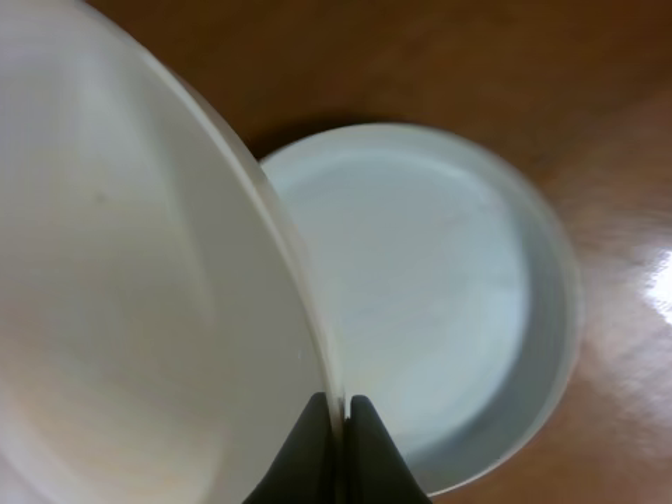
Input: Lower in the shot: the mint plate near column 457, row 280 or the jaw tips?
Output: the jaw tips
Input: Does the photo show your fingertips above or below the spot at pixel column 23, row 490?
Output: above
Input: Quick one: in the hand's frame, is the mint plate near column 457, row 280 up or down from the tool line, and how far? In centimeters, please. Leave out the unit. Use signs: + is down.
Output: 3.8
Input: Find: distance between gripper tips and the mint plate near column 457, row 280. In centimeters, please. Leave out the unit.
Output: 14.9
